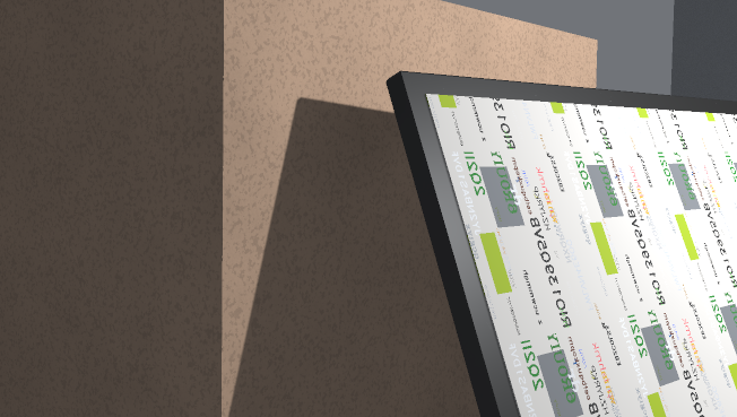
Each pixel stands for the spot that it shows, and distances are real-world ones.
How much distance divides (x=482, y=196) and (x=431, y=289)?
3.36 inches

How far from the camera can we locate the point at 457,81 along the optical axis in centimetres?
31.7

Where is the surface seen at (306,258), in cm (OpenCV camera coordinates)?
(-2.2, 1.8, 30.9)

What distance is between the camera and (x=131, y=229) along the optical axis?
11.91 inches

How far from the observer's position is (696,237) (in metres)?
0.396

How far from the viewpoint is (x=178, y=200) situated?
287mm

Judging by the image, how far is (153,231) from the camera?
0.295 meters

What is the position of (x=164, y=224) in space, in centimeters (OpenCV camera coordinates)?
(-6.9, 0.5, 29.2)

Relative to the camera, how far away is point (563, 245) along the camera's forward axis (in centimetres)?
32.5

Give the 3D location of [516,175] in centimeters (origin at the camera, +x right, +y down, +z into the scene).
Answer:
(5.4, -1.2, 32.1)

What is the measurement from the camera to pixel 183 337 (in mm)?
289

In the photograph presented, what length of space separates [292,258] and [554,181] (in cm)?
10.7

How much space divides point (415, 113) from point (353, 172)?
1.72 inches

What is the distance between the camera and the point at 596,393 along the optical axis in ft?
1.012

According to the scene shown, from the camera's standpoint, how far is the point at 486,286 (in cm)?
28.9

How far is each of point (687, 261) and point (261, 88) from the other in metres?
0.209

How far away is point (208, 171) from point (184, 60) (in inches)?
1.49
